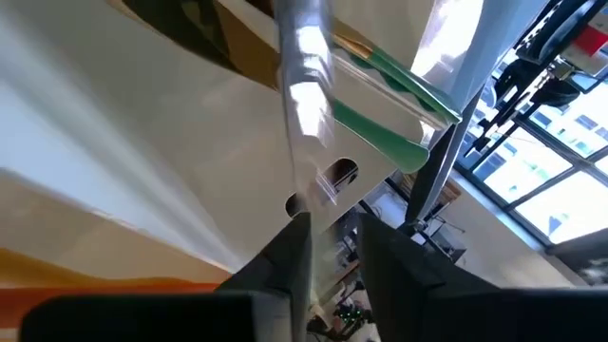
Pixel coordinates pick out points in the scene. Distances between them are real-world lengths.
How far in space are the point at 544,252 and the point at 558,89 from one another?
8.031 ft

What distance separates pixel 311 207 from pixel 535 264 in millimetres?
5091

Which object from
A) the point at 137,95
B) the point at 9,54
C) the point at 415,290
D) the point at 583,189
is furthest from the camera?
the point at 583,189

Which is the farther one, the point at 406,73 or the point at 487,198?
the point at 487,198

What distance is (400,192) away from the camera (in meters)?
4.04

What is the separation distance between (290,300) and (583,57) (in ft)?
7.88

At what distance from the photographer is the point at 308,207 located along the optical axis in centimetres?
20.4

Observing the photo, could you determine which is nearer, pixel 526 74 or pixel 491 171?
pixel 526 74

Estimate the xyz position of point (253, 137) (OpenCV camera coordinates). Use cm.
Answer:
(-3.7, -2.2, 20.4)

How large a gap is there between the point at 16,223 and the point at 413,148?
21.2cm

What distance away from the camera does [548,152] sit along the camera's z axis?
143.78 inches

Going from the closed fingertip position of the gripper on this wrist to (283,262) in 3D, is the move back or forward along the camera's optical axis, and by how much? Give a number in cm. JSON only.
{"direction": "back", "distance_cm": 4.0}

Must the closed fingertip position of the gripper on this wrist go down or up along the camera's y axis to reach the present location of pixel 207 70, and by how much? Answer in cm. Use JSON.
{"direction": "up", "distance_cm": 6.5}

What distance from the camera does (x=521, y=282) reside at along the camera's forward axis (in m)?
4.24

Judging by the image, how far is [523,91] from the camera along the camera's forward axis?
2089 mm

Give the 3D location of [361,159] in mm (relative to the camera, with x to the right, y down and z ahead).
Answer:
(35, -8, 208)

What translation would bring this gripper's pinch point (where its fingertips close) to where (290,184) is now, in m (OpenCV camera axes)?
(-0.023, -0.009, 0.098)

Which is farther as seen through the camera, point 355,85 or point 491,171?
point 491,171

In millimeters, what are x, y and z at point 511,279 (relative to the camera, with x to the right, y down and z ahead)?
(2865, 1545, 4323)

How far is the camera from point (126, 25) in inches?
4.17

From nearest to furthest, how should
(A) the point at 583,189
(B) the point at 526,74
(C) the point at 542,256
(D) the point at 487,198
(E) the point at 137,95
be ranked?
1. (E) the point at 137,95
2. (B) the point at 526,74
3. (A) the point at 583,189
4. (C) the point at 542,256
5. (D) the point at 487,198

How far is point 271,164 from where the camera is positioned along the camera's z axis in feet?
0.68

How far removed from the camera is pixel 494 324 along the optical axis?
40 mm

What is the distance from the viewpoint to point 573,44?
68.81 inches

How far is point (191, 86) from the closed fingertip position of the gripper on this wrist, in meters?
0.09

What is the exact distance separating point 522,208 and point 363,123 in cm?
511.0

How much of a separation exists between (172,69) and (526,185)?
4.93m
